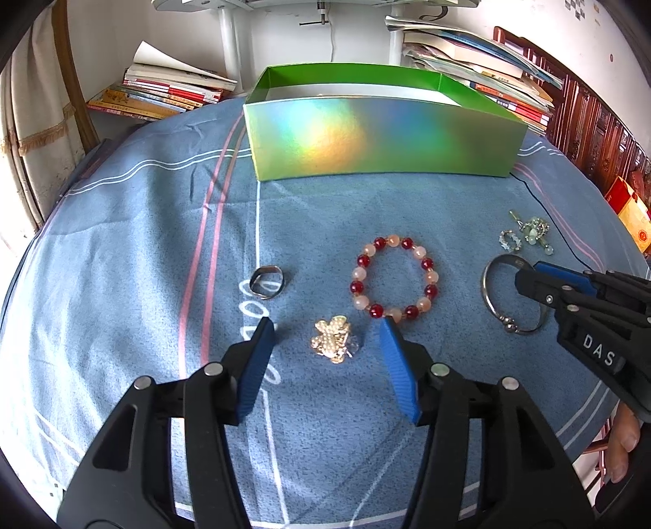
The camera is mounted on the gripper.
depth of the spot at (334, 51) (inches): 17.0
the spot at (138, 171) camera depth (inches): 9.3
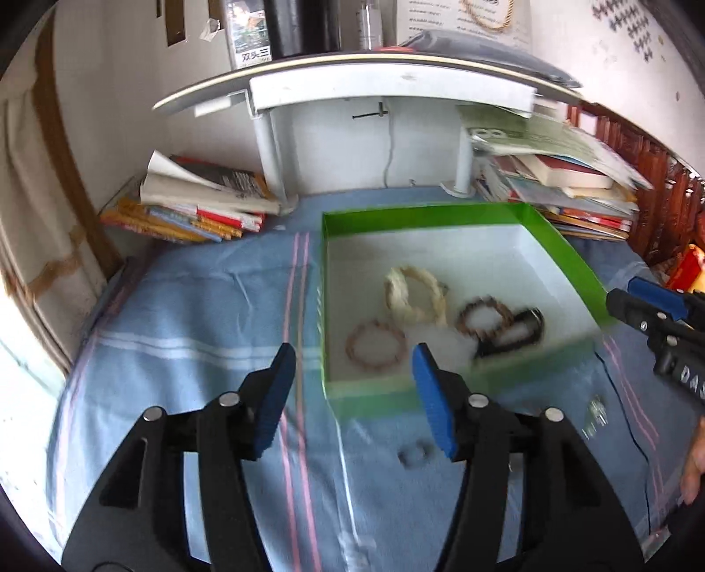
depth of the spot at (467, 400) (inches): 2.8
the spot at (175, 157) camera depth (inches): 15.7
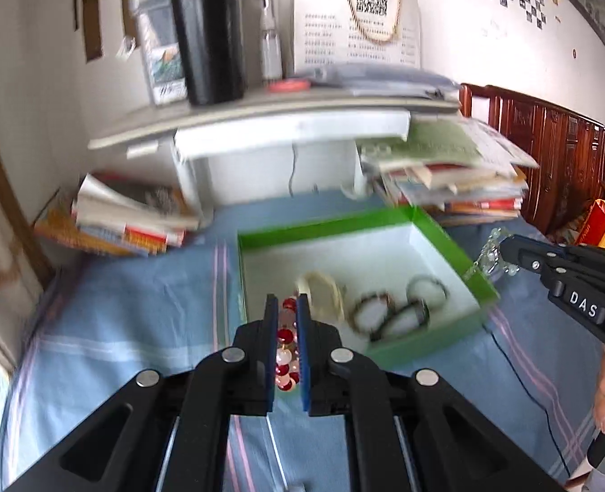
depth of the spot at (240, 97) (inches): 10.6
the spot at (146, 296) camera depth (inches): 14.4
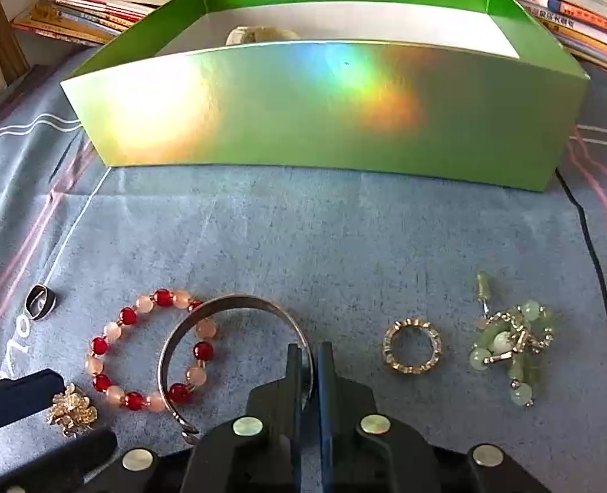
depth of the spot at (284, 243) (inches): 6.5
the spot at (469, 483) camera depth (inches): 2.3
